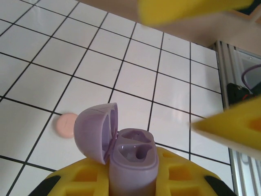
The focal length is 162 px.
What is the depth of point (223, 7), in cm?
7.8
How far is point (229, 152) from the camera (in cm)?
37.2
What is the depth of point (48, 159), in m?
0.280
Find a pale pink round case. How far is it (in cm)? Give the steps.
Location: (65, 124)
Edge pixels: (63, 137), (67, 113)
Size in the image = √((67 - 63)² + (137 - 113)²) = 24 px
Physical size ≈ 4.5 cm
Depth = focal length × physical size / size in the image = 162 × 4.5 / 24 = 30.4 cm
